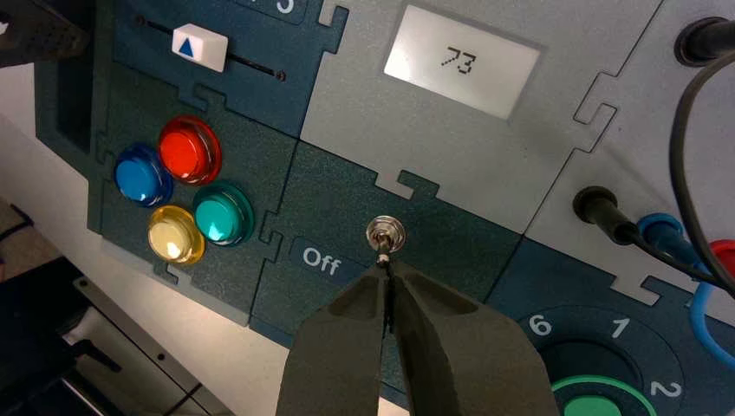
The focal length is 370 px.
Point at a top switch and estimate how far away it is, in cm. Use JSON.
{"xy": [386, 237], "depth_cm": 15.6}
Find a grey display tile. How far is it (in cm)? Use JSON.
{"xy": [461, 61], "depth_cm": 13.1}
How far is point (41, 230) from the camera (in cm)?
36.0
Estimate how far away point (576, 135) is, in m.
0.128
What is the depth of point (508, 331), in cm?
7.7
